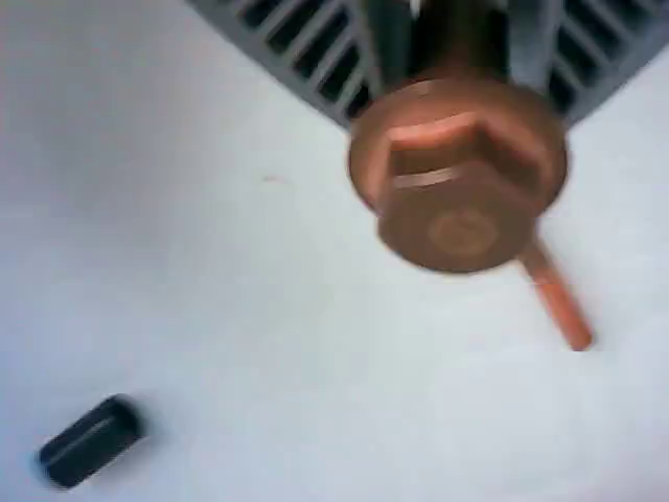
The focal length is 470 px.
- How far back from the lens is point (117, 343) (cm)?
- 29.8 cm, roughly.
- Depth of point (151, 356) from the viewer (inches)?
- Roughly 11.8 in.
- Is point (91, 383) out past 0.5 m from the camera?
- No
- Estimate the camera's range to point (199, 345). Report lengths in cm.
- Point (199, 345) sits about 30.4 cm away.
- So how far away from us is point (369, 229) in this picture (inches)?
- About 12.8 in from the camera.
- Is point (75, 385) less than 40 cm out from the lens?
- Yes
